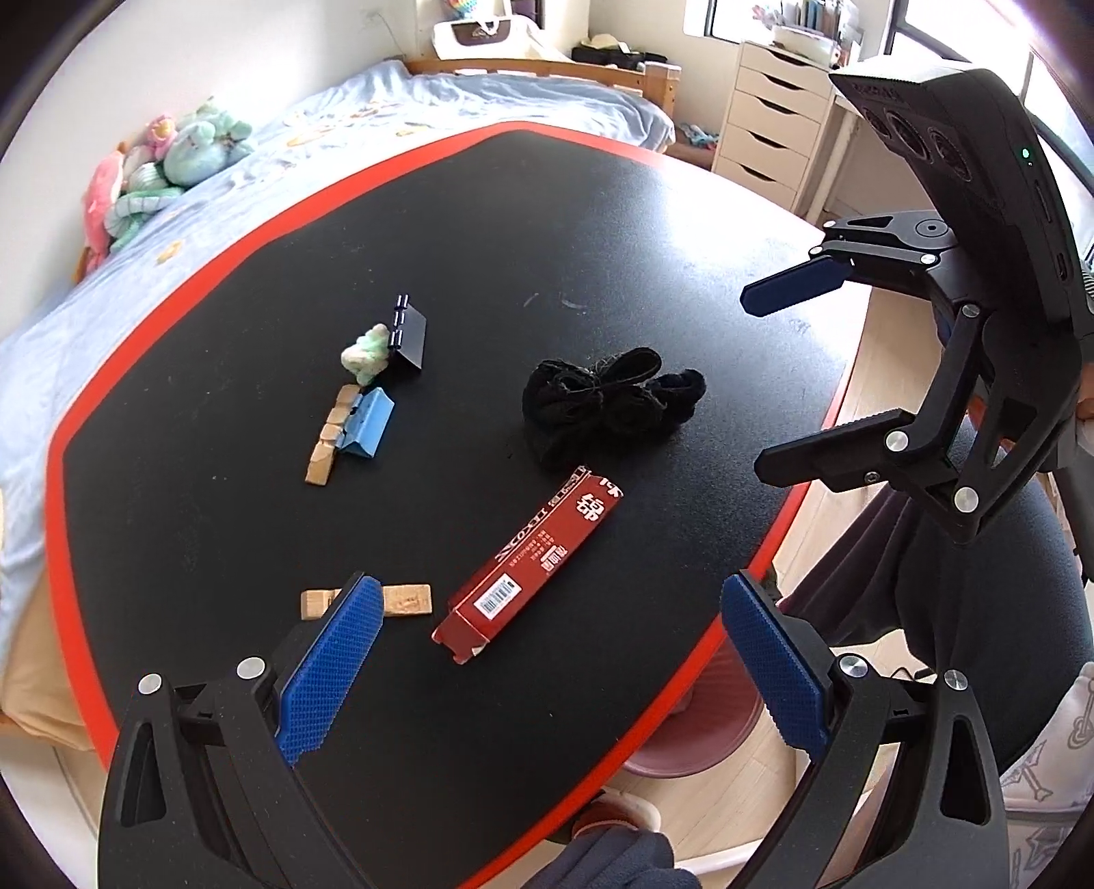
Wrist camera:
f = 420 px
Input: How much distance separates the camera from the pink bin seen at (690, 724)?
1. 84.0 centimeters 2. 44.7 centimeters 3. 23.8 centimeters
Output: 2
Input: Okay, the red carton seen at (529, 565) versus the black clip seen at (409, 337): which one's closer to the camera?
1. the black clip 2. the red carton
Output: 2
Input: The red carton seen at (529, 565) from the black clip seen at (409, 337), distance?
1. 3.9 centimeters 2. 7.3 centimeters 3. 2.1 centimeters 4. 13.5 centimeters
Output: 4
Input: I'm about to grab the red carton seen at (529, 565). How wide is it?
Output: 2.0 centimeters
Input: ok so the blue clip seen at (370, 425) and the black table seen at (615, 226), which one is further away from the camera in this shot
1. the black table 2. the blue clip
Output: 1
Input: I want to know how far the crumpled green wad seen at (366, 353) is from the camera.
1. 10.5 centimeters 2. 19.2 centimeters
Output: 2
